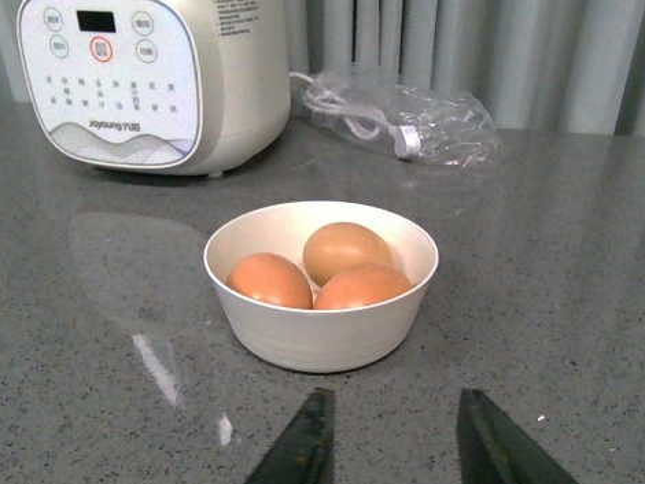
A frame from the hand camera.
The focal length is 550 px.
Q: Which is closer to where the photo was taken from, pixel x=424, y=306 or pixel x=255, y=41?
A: Pixel x=424, y=306.
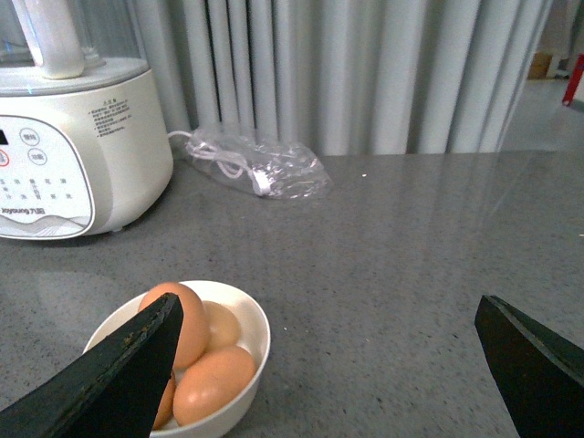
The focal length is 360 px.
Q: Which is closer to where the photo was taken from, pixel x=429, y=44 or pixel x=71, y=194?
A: Pixel x=71, y=194.
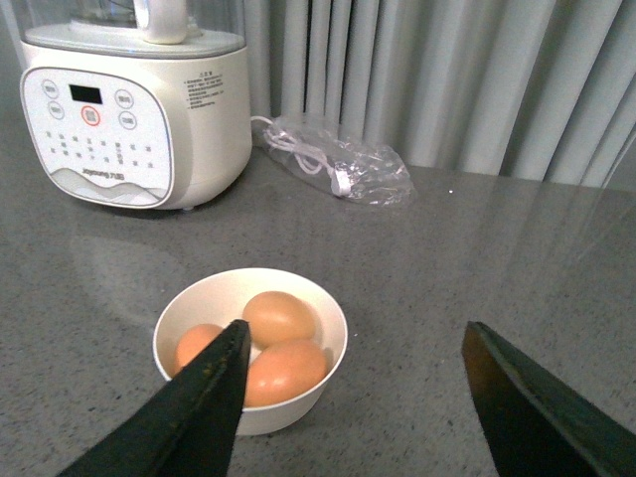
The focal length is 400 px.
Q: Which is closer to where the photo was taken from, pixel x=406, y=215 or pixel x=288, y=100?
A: Pixel x=406, y=215.
